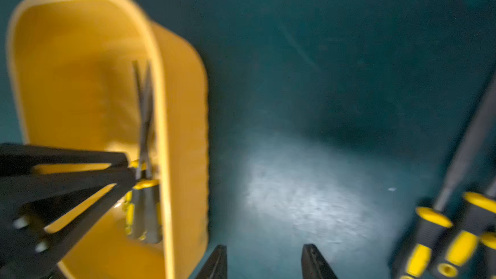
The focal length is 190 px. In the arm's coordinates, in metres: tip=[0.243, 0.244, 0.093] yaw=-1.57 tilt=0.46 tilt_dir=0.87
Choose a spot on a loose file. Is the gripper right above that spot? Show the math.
Loose file: at (420, 248)
Going straight down, the gripper lands at: (289, 196)
Offset right in the image ≈ 0.097 m
Offset up in the image ≈ -0.021 m
Image right, in the arm's axes = (cos(yaw), sin(yaw)) = (cos(-1.57), sin(-1.57)) = (0.001, -1.000)
Image up, in the arm's axes = (-sin(yaw), cos(yaw)) = (1.000, 0.001)
Move = offset right × image right + offset up × image up = 0.097 × (0.001, -1.000) + (-0.021) × (1.000, 0.001) = (-0.021, -0.097) m
Target = tip + move = (0.243, 0.244) + (-0.021, -0.097) = (0.222, 0.147) m
Length of the move = √((-0.021)² + (-0.097)²) = 0.099 m
Lined up (within 0.02 m)? 0.099 ≥ 0.02, so no
